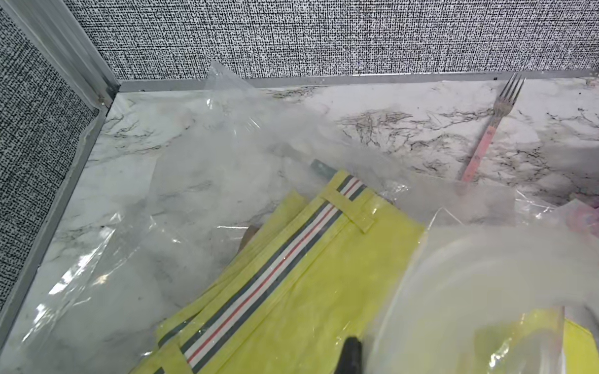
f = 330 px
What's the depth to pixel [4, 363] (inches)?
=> 14.1 in
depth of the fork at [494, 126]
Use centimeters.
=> 41.3 cm
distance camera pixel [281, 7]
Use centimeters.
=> 45.2 cm
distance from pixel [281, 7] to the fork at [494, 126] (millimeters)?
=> 332 mm
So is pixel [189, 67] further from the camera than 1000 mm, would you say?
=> no
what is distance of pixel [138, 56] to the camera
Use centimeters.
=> 52.5 cm
